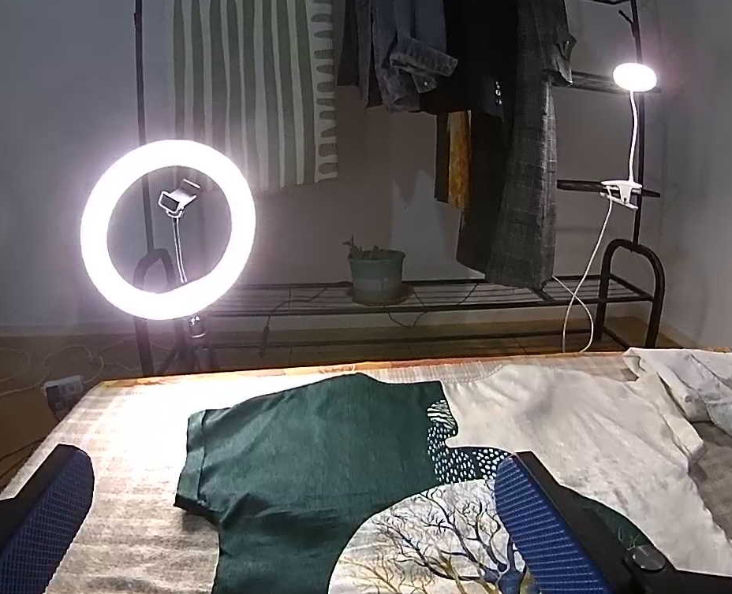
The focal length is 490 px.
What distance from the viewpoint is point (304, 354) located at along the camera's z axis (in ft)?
4.823

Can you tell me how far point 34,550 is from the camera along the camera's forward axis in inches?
2.60

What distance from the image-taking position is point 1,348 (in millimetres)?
1478

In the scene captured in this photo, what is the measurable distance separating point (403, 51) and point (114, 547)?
3.176 ft

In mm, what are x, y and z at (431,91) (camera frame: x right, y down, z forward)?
(155, -450, 1004)

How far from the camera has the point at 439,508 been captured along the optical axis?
42.1 centimetres

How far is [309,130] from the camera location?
1145mm

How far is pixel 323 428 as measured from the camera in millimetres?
556

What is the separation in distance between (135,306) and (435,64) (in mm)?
753

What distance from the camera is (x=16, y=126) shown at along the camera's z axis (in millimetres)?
1373

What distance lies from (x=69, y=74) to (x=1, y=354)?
107.2cm

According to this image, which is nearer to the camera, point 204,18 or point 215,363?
point 204,18

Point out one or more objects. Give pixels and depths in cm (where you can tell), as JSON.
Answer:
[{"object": "bed", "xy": [143, 592], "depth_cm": 31.4}, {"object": "crumpled white garment", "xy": [721, 392]}, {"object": "beige checked cover", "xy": [131, 526], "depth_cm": 38.9}, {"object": "potted plant", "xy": [374, 274], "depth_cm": 125.9}, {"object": "lit ring light", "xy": [169, 231]}]

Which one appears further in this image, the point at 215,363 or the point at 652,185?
the point at 652,185

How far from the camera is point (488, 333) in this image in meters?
1.651

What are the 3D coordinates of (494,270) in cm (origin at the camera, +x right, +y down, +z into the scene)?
(30.9, -6.4, 113.4)

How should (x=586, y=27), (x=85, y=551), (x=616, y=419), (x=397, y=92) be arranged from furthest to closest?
(x=586, y=27)
(x=397, y=92)
(x=616, y=419)
(x=85, y=551)

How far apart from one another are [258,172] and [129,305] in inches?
26.26
